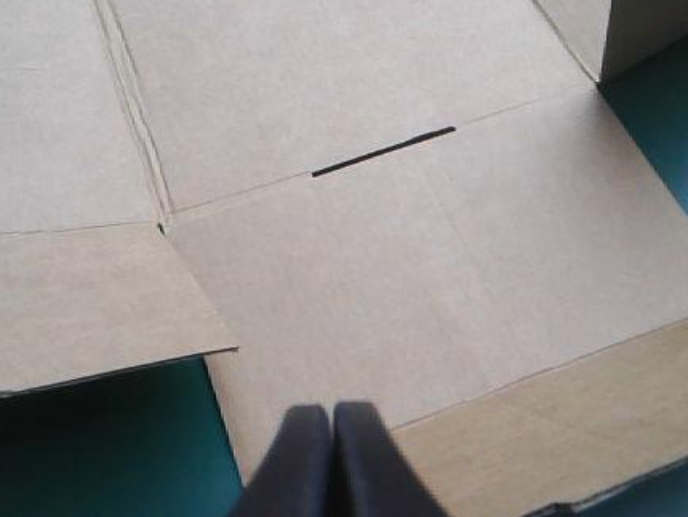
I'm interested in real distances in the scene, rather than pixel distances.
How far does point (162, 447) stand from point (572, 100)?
204 mm

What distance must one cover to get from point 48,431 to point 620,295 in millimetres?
195

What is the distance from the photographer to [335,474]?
9.8cm

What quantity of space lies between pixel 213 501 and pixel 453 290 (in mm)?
106

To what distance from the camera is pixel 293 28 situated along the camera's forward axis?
342 millimetres

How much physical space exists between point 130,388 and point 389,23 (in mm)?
189

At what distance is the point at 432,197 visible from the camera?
29.6 centimetres

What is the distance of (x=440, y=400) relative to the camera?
25.6 centimetres

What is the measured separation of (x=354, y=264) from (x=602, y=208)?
93 mm

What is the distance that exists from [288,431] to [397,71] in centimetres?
24.6

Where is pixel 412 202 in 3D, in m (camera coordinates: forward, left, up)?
(0.295, -0.025, 0.021)

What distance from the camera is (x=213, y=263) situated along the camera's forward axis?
0.931 feet

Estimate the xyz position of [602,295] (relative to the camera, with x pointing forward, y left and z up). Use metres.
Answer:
(0.274, -0.088, -0.013)

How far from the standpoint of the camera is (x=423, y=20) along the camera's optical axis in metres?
0.342

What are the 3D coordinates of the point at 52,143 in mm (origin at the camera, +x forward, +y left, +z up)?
(313, 116, 46)

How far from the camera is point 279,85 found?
0.326m

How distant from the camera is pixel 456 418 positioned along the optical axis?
0.813ft

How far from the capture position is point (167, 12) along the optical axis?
13.70 inches
